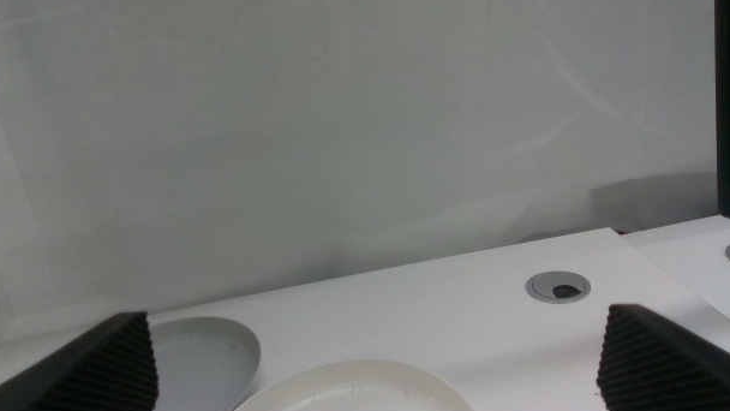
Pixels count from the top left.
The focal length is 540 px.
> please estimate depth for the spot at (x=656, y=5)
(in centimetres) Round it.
61 cm.
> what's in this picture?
a white desk with a greyish round dish and a cream one on it, a round grey cable hole cover, and a pale grey panel behind.
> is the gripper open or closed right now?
it's open
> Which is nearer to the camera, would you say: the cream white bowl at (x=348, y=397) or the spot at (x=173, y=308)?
The cream white bowl at (x=348, y=397).
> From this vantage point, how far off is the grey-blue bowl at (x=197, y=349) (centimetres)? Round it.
51 cm.
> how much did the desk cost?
can't tell from the photo
